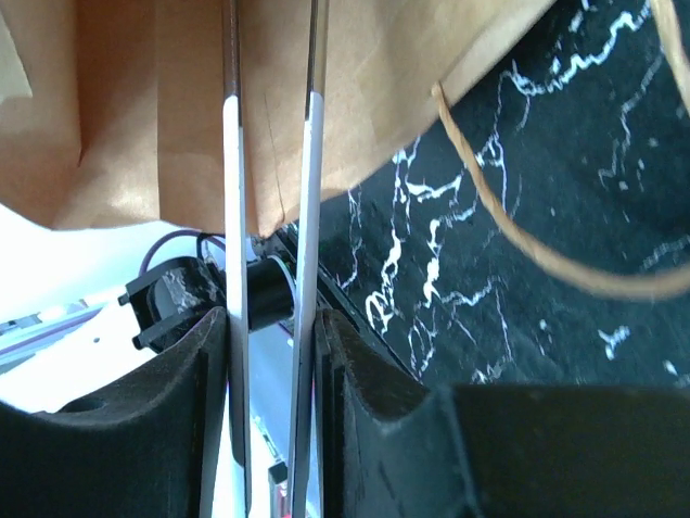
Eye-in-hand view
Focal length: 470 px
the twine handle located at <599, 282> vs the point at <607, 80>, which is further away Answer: the twine handle located at <599, 282>
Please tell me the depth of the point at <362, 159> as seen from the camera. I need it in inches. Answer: 8.9 inches
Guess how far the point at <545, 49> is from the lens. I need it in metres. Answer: 0.177 metres
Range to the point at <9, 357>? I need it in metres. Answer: 0.641 metres
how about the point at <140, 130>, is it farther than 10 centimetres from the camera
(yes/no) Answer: yes
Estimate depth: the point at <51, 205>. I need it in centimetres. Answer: 22.6 centimetres
